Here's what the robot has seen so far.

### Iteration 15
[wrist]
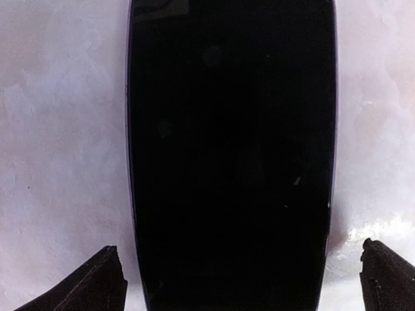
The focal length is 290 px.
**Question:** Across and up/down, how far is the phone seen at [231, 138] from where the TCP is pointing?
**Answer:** left: 0.003 m, then up: 0.040 m


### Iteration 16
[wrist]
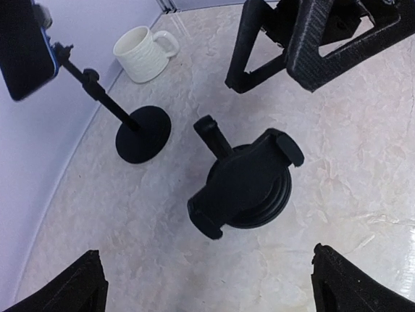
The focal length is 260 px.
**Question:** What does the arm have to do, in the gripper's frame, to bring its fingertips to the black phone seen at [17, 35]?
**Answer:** left: 0.204 m, then up: 0.094 m, then forward: 0.177 m

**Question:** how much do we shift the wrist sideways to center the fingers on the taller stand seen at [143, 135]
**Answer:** left: 0.104 m


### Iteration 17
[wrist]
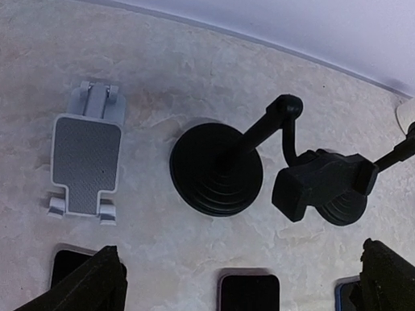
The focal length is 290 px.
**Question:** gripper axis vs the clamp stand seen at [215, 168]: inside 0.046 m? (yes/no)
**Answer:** no

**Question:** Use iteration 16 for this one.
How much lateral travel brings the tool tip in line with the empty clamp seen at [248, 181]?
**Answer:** right: 0.025 m

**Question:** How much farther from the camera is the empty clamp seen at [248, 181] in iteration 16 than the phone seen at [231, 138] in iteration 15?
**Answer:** 0.056 m

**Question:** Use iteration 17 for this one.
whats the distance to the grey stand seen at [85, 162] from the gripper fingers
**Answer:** 0.191 m

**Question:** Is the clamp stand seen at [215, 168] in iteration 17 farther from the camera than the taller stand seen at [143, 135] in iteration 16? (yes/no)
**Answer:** no

